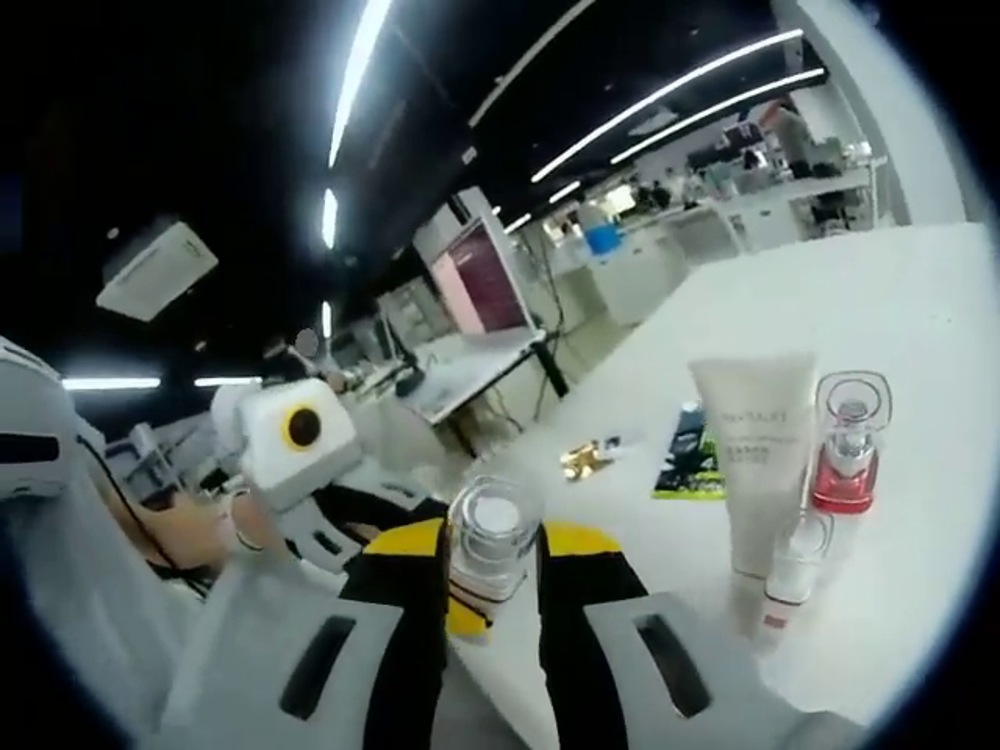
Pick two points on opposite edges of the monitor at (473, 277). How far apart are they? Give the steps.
Real span ≈ 21.5 cm
Endpoints: (458, 235), (494, 330)
Span in pixels = √((494 − 458)² + (330 − 235)²) = 102 px
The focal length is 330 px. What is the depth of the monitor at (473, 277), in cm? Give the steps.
Depth = focal length × real span / span in pixels = 330 × 21.5 / 102 = 69.6 cm
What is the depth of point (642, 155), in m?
4.162
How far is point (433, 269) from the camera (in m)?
0.812
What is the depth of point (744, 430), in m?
0.116
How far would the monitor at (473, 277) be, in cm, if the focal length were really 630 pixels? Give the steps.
Depth = focal length × real span / span in pixels = 630 × 21.5 / 102 = 132.8 cm
